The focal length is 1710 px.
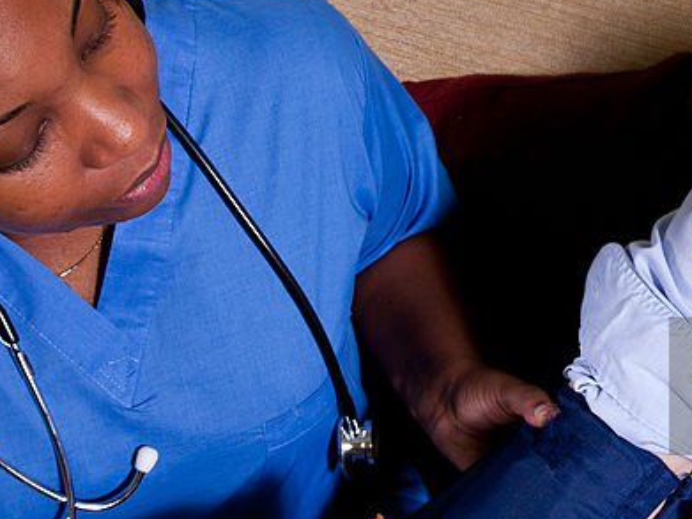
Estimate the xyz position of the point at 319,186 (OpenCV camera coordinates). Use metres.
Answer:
(-0.02, -0.06, 1.35)

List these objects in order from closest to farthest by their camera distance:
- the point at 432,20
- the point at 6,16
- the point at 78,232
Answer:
1. the point at 6,16
2. the point at 78,232
3. the point at 432,20

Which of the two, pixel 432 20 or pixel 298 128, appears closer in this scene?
pixel 298 128

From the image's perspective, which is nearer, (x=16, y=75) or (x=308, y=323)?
(x=16, y=75)

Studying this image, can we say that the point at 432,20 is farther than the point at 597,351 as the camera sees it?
Yes

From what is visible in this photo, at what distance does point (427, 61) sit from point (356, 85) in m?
0.29

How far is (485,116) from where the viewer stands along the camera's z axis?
4.75 ft

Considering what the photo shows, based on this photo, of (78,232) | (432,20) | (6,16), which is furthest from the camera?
(432,20)

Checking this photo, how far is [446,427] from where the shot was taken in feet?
4.42

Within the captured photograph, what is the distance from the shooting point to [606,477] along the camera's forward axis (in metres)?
1.18

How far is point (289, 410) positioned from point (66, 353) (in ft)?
0.61

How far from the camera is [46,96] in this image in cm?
112

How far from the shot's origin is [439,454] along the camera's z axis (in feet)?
4.78

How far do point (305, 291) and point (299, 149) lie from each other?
112 mm

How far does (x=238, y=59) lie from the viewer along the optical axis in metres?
1.33

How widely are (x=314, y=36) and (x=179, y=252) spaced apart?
205mm

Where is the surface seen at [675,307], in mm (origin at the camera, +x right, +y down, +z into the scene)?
(232, 34, 1192)

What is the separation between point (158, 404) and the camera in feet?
4.31

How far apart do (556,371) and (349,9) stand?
1.66 ft

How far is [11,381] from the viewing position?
1272 millimetres

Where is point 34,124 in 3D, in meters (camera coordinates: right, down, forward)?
(-0.20, -0.09, 1.13)

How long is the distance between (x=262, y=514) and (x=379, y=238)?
0.24 metres

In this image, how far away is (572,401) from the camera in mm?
1210
